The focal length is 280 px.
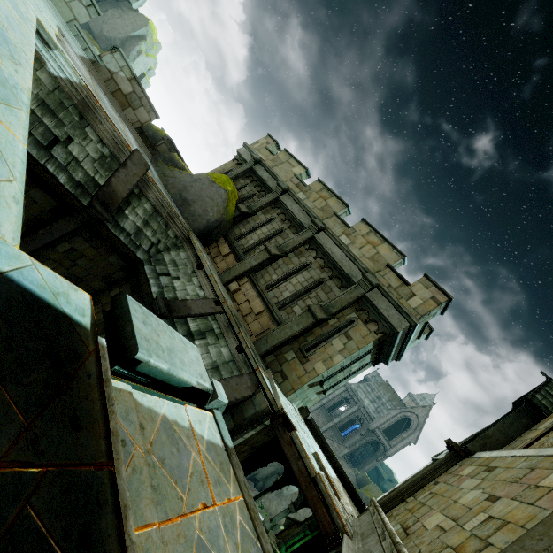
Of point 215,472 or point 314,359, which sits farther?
point 314,359

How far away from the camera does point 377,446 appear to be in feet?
156

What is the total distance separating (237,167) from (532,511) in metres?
17.0

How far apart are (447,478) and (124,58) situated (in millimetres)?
16457

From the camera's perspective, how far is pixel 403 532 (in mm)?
5906

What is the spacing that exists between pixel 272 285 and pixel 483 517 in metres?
8.85

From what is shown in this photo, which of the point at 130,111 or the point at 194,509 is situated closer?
the point at 194,509

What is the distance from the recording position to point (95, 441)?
4.24 ft

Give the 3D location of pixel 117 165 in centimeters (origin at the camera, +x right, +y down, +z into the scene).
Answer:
(-464, -323, 829)

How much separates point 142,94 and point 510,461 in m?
15.3

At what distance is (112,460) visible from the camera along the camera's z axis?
134 centimetres

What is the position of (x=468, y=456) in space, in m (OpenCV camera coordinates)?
(5.67, 5.33, 8.31)

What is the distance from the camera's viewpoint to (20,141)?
88.0 inches

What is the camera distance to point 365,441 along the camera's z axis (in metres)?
42.6

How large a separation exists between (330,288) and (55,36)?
34.0 ft

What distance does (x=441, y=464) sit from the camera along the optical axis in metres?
8.71

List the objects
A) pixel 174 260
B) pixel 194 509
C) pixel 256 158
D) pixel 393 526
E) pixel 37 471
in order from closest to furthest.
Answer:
pixel 37 471 → pixel 194 509 → pixel 393 526 → pixel 174 260 → pixel 256 158

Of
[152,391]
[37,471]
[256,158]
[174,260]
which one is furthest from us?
[256,158]

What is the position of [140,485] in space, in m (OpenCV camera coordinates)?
(-0.93, 1.42, 1.92)

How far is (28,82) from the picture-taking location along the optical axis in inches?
124

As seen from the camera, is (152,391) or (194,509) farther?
(152,391)

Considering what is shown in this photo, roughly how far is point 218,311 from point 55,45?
7.56 meters

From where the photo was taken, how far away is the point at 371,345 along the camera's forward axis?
9857mm
